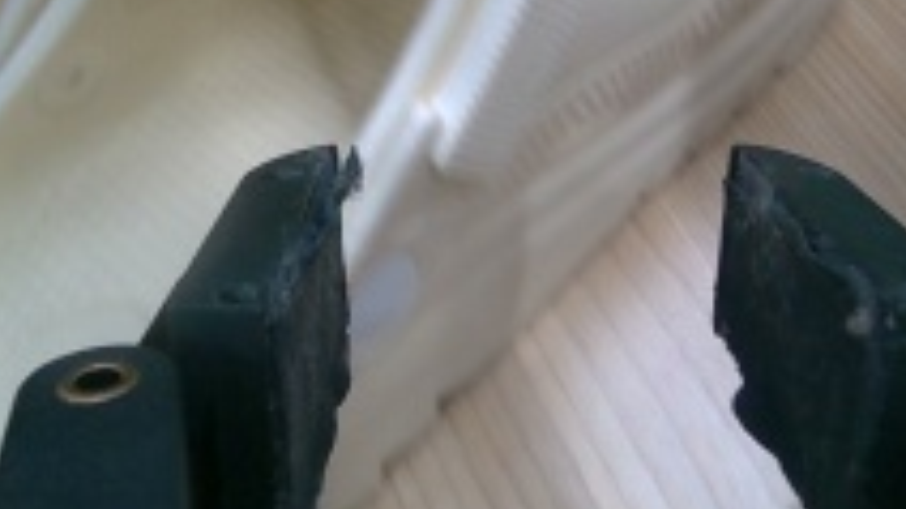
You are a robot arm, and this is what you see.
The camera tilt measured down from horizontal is 60°.
